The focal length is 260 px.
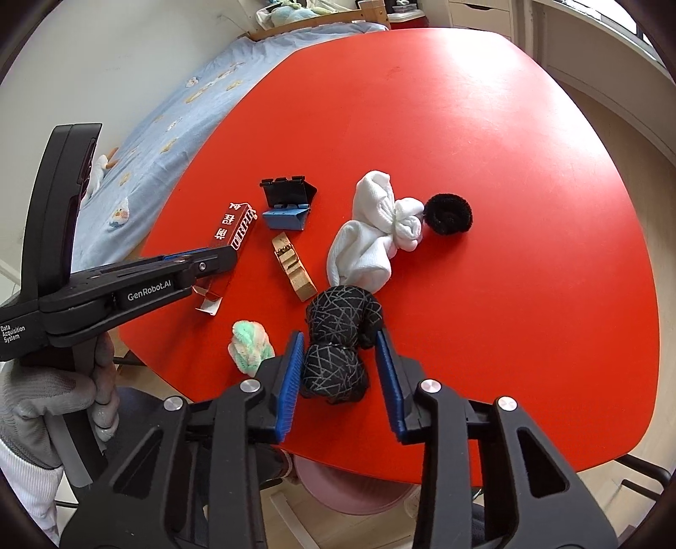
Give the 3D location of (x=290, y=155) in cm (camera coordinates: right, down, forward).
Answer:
(-4.7, -11.8, 23.8)

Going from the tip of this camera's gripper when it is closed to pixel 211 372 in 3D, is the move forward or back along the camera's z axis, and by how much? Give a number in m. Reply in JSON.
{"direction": "forward", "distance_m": 0.031}

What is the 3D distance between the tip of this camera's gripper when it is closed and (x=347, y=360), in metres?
0.024

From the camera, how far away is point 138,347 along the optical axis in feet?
0.644

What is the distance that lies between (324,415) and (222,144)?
0.357 m

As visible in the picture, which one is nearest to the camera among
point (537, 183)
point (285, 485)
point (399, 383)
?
point (399, 383)

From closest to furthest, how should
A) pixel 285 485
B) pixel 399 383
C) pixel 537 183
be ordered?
pixel 399 383 < pixel 537 183 < pixel 285 485

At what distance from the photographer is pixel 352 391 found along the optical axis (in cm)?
10.6

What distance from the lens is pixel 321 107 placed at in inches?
10.56

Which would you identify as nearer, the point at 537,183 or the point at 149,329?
the point at 537,183

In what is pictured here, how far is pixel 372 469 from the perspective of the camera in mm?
107

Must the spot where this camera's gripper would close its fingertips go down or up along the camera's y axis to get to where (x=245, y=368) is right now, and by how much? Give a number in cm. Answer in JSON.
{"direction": "down", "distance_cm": 1.9}

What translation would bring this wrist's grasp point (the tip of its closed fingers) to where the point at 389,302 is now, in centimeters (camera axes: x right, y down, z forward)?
(2.8, -2.0, 1.6)

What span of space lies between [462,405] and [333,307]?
7.0cm

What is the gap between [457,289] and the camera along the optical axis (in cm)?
13.5

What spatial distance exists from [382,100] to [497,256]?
0.217 meters

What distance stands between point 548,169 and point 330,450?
0.821ft

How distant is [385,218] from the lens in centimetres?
12.5

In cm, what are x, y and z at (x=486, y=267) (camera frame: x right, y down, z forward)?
(8.7, -0.4, 13.5)

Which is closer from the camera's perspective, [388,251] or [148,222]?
[388,251]

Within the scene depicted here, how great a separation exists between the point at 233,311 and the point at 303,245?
69mm

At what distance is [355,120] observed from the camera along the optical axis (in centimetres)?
23.4

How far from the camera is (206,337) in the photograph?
0.175 meters

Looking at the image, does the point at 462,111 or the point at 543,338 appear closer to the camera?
the point at 543,338

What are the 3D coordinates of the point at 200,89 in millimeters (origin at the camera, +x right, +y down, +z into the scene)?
(-691, -926, 923)

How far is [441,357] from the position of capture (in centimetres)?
12.3

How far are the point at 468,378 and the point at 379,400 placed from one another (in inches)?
1.90
